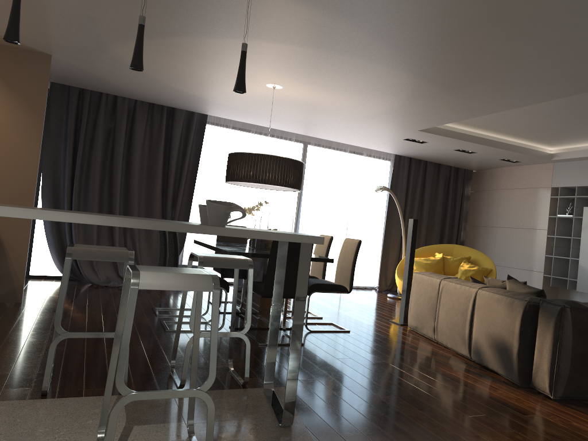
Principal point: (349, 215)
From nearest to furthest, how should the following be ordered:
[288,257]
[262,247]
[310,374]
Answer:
[310,374]
[288,257]
[262,247]

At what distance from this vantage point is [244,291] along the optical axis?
17.8ft

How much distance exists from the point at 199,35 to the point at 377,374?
3.03 metres

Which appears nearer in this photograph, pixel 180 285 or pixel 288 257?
pixel 180 285

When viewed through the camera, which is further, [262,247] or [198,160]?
[198,160]

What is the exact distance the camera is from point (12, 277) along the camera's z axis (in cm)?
498

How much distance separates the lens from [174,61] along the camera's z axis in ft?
16.0

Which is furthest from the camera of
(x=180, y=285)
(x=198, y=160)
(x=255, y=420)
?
(x=198, y=160)

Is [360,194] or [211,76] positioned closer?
[211,76]

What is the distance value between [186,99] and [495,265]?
5.97m

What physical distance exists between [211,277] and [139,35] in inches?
43.5

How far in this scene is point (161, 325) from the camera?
4639mm

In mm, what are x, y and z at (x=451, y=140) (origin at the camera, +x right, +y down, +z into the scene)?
(1478, -1084, 7349)

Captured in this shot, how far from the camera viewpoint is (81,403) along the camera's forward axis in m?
2.65

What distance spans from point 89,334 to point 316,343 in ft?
7.18

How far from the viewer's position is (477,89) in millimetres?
4769

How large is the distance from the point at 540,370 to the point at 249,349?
2083mm

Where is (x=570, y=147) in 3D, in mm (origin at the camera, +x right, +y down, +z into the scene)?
(3441, -1053, 7864)

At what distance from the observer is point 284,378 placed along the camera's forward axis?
3439mm

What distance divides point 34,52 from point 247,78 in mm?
2094

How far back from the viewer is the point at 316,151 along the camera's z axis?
8.75 metres

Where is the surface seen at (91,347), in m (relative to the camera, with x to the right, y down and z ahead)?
(-1.89, 0.97, 3.70)

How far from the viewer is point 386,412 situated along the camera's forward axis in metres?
2.99
